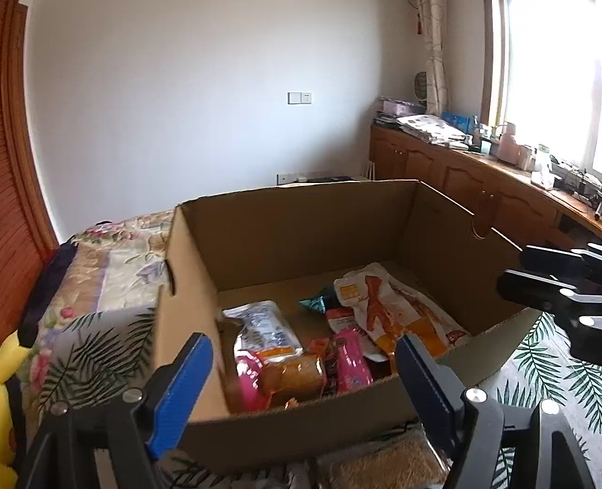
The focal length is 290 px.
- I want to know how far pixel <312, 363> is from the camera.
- 224 mm
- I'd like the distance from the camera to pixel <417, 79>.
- 1881 mm
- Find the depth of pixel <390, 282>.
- 342 mm
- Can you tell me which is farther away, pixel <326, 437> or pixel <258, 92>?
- pixel <258, 92>
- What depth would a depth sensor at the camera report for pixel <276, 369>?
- 215 mm
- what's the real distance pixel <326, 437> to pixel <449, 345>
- 173 mm
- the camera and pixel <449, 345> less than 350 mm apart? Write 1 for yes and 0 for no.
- 1
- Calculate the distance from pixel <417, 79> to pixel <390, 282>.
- 2237 mm
